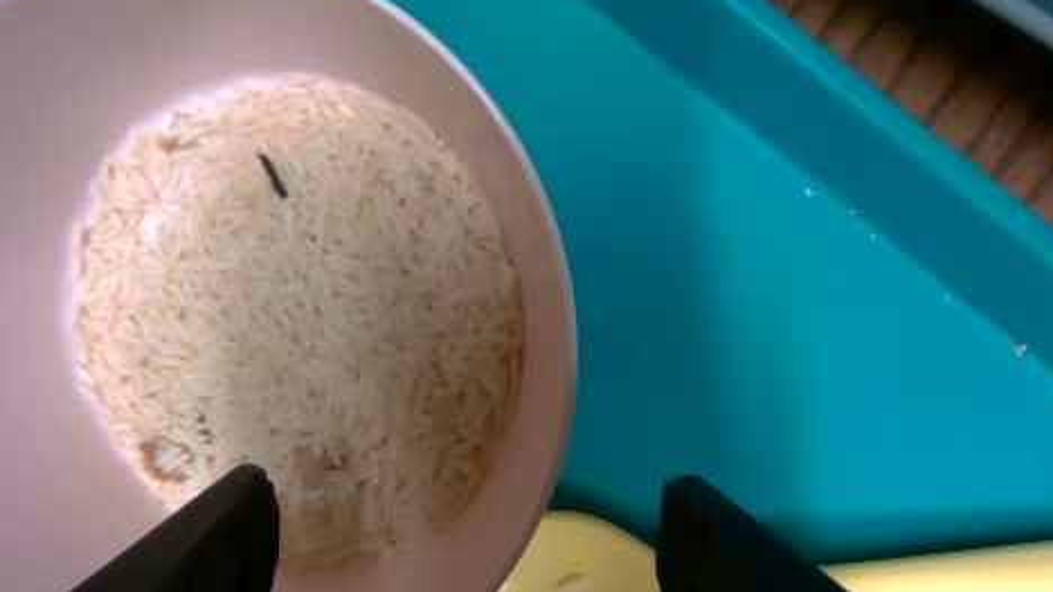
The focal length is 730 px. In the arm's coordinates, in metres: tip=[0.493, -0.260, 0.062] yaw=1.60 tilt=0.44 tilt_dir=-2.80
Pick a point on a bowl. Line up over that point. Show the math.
Bowl: pixel (5, 498)
Going straight down, the gripper lands at: (507, 392)
Error right in the picture ≈ -0.096 m
Error up in the picture ≈ -0.019 m
Picture right, in the arm's axes = (cos(yaw), sin(yaw)) = (cos(1.60), sin(1.60)) = (-0.029, 1.000)
Picture up, in the arm's axes = (-sin(yaw), cos(yaw)) = (-1.000, -0.029)
Move = error right × picture right + error up × picture up = -0.096 × (-0.029, 1.000) + (-0.019) × (-1.000, -0.029) = (0.022, -0.095) m
Target = tip + move = (0.493, -0.260) + (0.022, -0.095) = (0.515, -0.355) m
Distance to move = √(0.022² + (-0.095)²) = 0.098 m
Lined up before moving (within 0.02 m)? 0.098 ≥ 0.02, so no
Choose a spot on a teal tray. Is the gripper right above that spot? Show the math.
Teal tray: pixel (820, 280)
Going straight down, the gripper lands at: (507, 392)
Error right in the picture ≈ 0.063 m
Error up in the picture ≈ 0.025 m
Picture right, in the arm's axes = (cos(yaw), sin(yaw)) = (cos(1.60), sin(1.60)) = (-0.029, 1.000)
Picture up, in the arm's axes = (-sin(yaw), cos(yaw)) = (-1.000, -0.029)
Move = error right × picture right + error up × picture up = 0.063 × (-0.029, 1.000) + 0.025 × (-1.000, -0.029) = (-0.027, 0.062) m
Target = tip + move = (0.493, -0.260) + (-0.027, 0.062) = (0.466, -0.198) m
Distance to move = √((-0.027)² + 0.062²) = 0.068 m
Lined up (within 0.02 m)? 0.068 ≥ 0.02, so no
